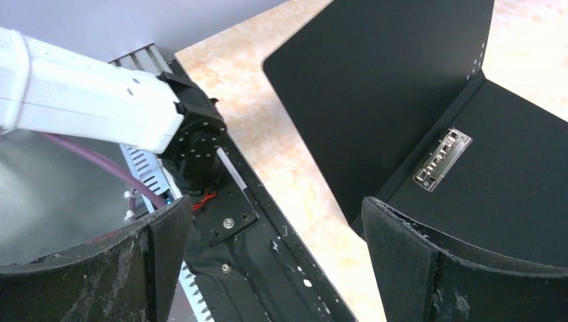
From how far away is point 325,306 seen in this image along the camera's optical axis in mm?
323

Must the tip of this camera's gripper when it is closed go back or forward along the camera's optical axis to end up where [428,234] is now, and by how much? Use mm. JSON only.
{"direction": "back", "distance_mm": 52}

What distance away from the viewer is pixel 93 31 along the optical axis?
0.478 meters

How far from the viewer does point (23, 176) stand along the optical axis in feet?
1.404

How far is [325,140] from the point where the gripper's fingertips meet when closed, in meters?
0.135

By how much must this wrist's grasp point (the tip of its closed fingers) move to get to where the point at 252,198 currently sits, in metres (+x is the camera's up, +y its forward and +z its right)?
(-0.028, 0.242, -0.039)

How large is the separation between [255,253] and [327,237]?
3.57 inches

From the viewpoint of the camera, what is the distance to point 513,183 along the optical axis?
1.244ft

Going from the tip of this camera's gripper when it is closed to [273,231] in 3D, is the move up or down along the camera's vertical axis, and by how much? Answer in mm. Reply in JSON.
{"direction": "down", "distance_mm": 66}

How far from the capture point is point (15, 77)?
0.178 m

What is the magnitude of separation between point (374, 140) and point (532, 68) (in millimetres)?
367

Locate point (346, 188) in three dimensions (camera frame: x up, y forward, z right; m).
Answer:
(-0.028, 0.328, 0.070)

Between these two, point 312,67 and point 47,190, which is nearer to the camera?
point 312,67

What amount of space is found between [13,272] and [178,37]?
606 millimetres

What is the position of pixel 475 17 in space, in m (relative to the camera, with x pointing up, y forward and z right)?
(0.183, 0.360, 0.240)

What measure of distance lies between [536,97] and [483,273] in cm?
53.2

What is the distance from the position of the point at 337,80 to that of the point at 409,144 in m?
0.191

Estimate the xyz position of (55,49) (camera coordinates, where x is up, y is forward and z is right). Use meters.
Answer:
(0.081, 0.206, -0.165)

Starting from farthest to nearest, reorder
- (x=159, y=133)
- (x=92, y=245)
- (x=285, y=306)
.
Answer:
(x=285, y=306), (x=159, y=133), (x=92, y=245)

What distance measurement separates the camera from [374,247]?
0.131 metres

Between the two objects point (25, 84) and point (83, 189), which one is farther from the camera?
point (83, 189)

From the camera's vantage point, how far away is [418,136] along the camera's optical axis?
1.303ft

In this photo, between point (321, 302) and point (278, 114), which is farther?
point (278, 114)

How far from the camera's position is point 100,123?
0.759 ft

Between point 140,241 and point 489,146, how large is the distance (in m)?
0.465

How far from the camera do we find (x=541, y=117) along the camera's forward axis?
1.394 feet

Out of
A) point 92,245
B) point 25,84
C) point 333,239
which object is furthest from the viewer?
point 333,239
